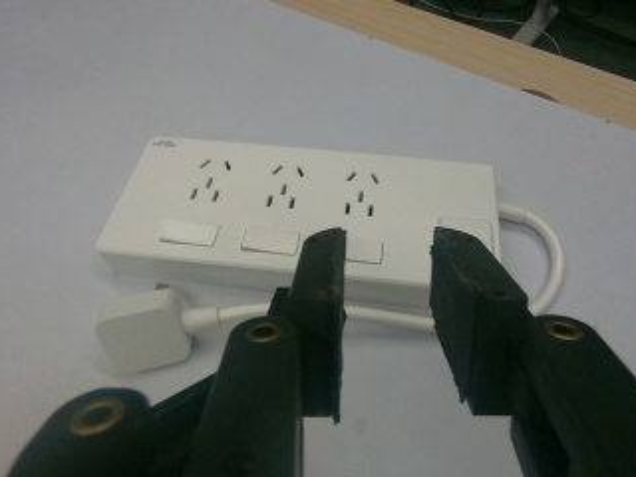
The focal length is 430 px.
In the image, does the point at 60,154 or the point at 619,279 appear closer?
the point at 619,279

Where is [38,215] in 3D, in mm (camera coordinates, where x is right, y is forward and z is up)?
(-173, 282, 14)

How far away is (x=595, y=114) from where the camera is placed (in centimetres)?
32.5

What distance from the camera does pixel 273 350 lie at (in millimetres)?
70

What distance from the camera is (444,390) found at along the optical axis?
0.20 metres

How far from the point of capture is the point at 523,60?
1.216ft

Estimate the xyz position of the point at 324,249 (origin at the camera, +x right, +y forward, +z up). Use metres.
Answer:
(0.002, 0.099, -0.002)

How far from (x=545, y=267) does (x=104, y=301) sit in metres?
0.25

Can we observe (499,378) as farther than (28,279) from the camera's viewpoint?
No

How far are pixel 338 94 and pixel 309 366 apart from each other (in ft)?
0.94

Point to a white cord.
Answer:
[555, 261]

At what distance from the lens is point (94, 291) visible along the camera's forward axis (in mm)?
249

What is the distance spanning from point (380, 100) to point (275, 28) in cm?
13.3

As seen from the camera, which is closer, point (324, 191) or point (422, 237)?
point (422, 237)

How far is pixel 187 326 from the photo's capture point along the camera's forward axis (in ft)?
0.69

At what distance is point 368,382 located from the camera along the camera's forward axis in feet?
0.69

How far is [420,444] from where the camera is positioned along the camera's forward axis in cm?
19.3

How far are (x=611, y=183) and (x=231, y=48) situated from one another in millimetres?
310
